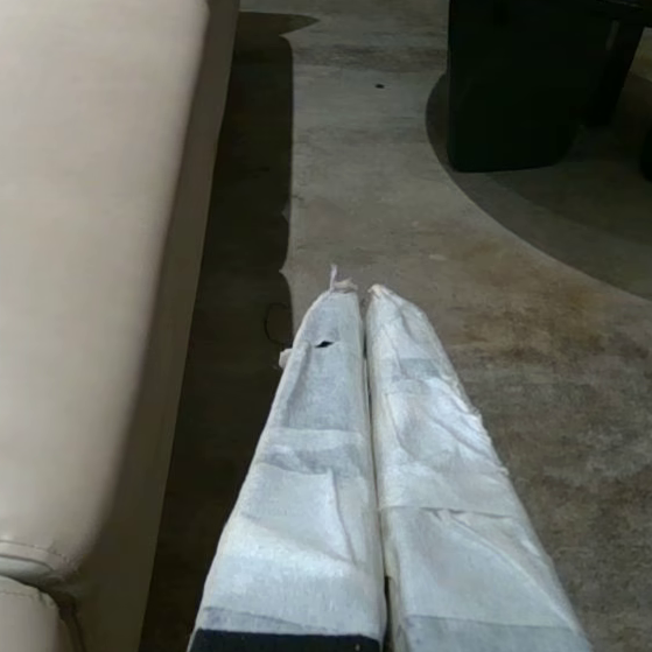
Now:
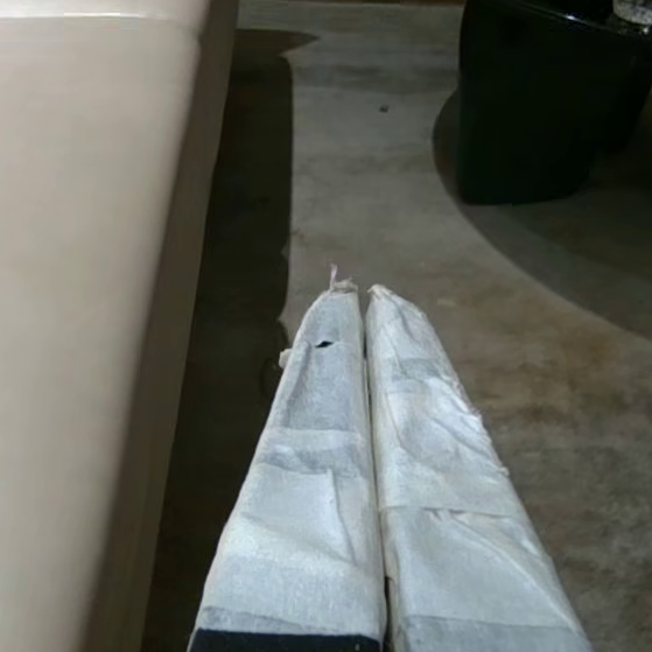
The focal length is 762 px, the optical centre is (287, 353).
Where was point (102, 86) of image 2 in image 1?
[122, 37]
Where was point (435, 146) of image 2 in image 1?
[428, 119]
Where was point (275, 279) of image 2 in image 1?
[277, 236]
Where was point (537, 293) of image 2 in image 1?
[521, 250]
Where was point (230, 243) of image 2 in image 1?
[234, 204]
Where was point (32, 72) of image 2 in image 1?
[59, 25]
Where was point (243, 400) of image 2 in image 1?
[247, 341]
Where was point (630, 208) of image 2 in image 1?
[611, 175]
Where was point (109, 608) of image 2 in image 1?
[142, 434]
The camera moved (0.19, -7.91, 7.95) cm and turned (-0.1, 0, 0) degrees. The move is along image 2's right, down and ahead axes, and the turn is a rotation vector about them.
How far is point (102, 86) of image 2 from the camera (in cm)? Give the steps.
In image 1: (122, 37)
Lens distortion: small
With the camera's turn undone = (122, 37) rotated by (0.1, 0, 0) degrees = (122, 35)
Parallax in y = 35 - 86 = -51 px
Pixels from centre = 35 - 353 = -318 px
Depth = (focal length * move down - pixels from centre * move ahead) / parallax = (762 * (-7.91) - (-318) * 7.95) / (-51) = (-6027.42 - (-2528.1)) / (-51) = -3499.32 / (-51) = 68.6 cm
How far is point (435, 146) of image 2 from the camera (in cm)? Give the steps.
In image 1: (428, 119)
Lens distortion: small
With the camera's turn undone = (428, 119) rotated by (0.1, 0, 0) degrees = (428, 118)
Parallax in y = 118 - 146 = -28 px
Pixels from centre = 118 - 353 = -235 px
Depth = (focal length * move down - pixels from centre * move ahead) / parallax = (762 * (-7.91) - (-235) * 7.95) / (-28) = (-6027.42 - (-1868.25)) / (-28) = -4159.17 / (-28) = 148.5 cm
